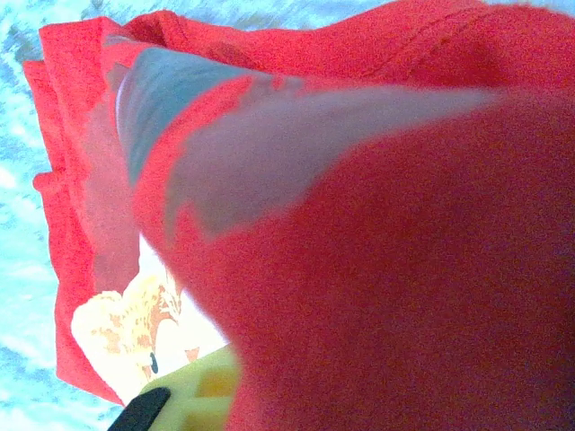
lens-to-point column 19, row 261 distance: 25 centimeters
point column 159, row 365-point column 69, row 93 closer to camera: point column 159, row 365
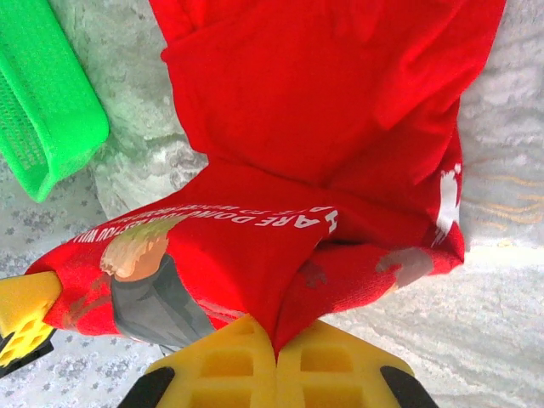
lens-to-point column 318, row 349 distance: 7 centimeters
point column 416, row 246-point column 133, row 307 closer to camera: point column 133, row 307
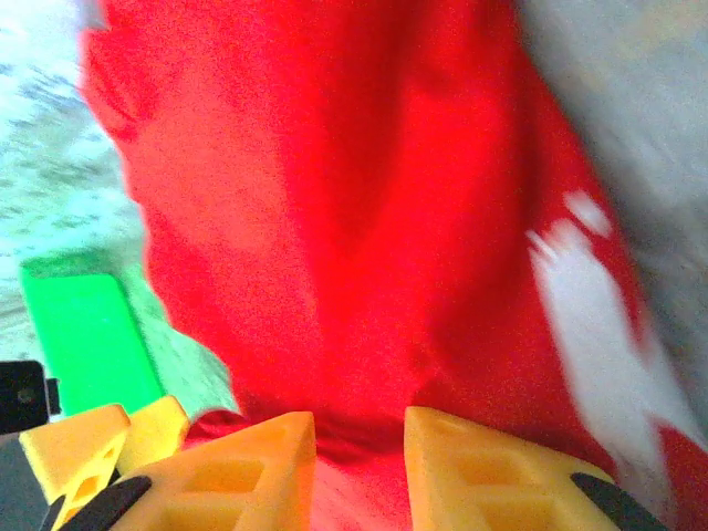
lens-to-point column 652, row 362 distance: 7 centimeters
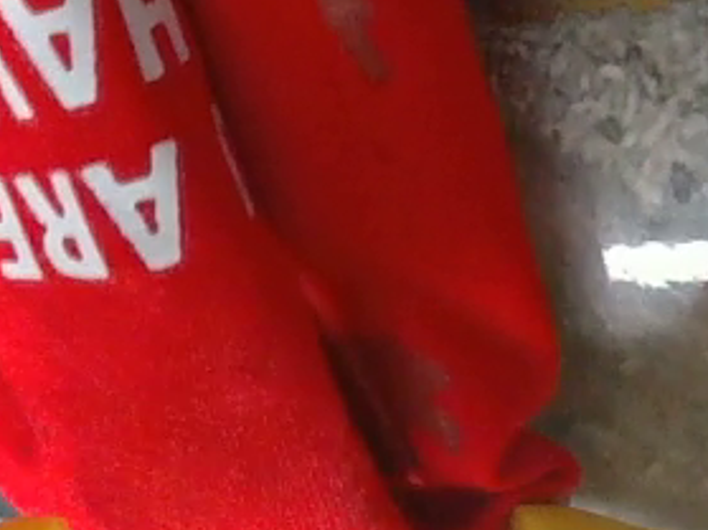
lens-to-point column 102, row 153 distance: 7 centimeters
